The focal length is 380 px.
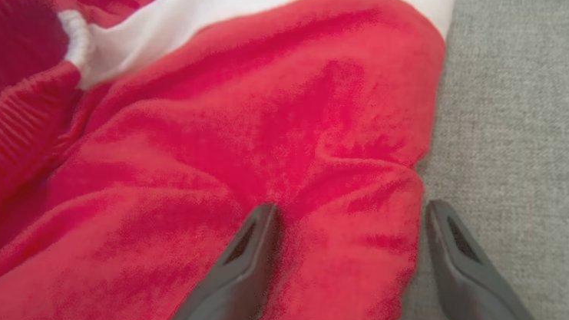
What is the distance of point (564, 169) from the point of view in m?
0.092

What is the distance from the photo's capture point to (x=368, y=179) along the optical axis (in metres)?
0.094

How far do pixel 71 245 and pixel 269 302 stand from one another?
0.055 m

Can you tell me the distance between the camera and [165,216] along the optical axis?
0.360 ft

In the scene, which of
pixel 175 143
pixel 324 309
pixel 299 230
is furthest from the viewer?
pixel 175 143

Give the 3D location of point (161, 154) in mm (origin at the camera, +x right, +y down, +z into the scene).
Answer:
(-35, -1, 123)

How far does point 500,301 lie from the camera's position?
0.218 feet

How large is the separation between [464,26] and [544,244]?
0.087 metres

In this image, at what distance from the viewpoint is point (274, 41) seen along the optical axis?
11.7 cm

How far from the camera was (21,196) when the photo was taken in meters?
0.135

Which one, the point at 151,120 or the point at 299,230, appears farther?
the point at 151,120

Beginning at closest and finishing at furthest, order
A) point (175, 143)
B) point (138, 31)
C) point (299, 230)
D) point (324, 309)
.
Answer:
point (324, 309), point (299, 230), point (175, 143), point (138, 31)

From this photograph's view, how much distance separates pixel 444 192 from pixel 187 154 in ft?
0.249

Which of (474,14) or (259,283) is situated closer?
(259,283)

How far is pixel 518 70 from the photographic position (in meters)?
0.115

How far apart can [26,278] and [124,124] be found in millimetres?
49

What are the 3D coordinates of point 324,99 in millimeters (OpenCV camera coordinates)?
(11, -17, 108)

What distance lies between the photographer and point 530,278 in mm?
81

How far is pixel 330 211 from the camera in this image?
9.5 centimetres

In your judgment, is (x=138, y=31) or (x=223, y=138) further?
(x=138, y=31)

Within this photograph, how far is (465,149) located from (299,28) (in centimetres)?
6.0

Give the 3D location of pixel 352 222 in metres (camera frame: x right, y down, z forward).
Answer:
(0.016, 0.015, 0.091)

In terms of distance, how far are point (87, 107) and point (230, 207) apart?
65 millimetres
